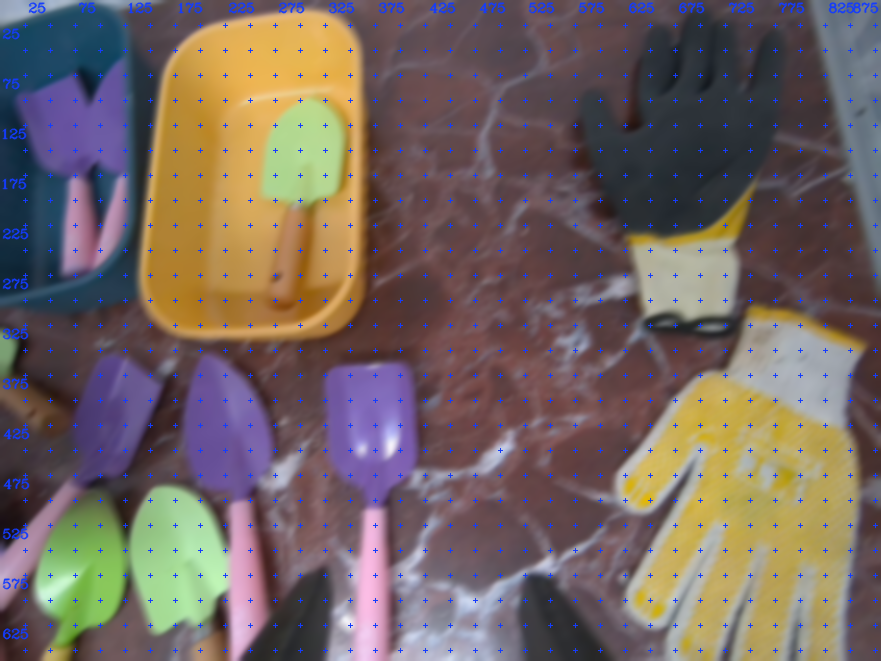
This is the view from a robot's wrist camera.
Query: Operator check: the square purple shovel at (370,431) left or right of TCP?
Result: Left
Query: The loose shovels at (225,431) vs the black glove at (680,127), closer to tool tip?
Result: The loose shovels
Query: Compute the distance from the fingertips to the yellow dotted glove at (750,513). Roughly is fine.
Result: 29 cm
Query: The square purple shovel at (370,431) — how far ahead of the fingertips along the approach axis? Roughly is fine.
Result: 19 cm
